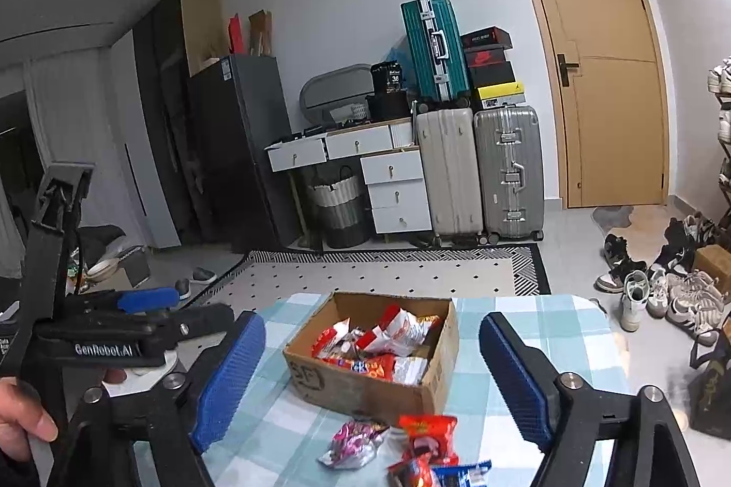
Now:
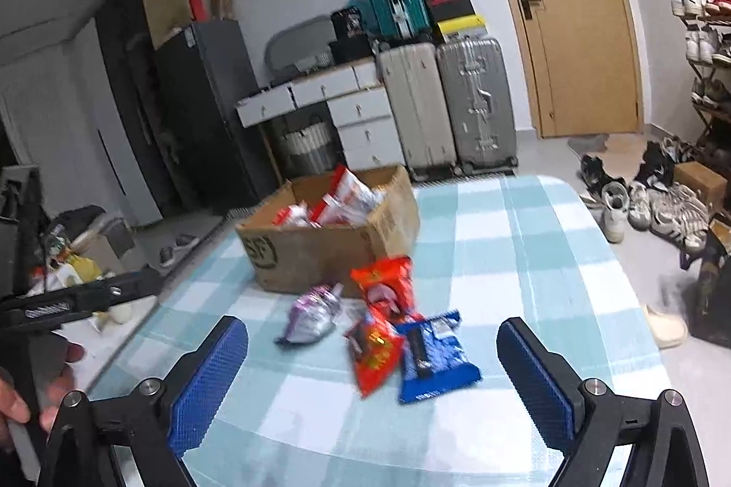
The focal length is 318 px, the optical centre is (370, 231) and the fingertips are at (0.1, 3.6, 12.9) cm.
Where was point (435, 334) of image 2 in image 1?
[469, 483]
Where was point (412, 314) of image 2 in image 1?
[449, 456]
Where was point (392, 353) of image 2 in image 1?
out of view
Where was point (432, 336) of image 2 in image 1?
[467, 484]
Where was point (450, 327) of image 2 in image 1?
[481, 474]
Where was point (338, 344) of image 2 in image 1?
[380, 474]
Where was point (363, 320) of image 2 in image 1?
[409, 467]
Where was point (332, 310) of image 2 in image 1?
[377, 445]
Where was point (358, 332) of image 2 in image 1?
[402, 475]
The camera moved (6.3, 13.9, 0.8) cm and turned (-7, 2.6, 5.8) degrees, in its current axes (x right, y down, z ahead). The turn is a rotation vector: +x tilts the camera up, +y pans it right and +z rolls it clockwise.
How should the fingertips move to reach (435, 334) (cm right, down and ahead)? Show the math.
In image 1: (469, 483)
Lens distortion: too large to triangulate
Depth by eye ≈ 29.7 cm
Right of the camera ≈ 6.4 cm
Down from the camera ≈ 10.2 cm
From the fingertips = (right, down, depth) - fingertips = (6.4, 10.2, 29.7) - (0.1, 3.6, 12.9) = (6.3, 6.6, 16.8) cm
Would closing now pinch that exact spot? no
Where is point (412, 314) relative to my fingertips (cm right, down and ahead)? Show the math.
In image 1: (449, 456)
Lens distortion: too large to triangulate
Depth by eye ≈ 34.6 cm
Right of the camera ≈ 4.7 cm
Down from the camera ≈ 9.3 cm
From the fingertips = (right, down, depth) - fingertips = (4.7, 9.3, 34.6) - (0.1, 3.6, 12.9) = (4.6, 5.7, 21.7) cm
Would closing now pinch that exact spot? no
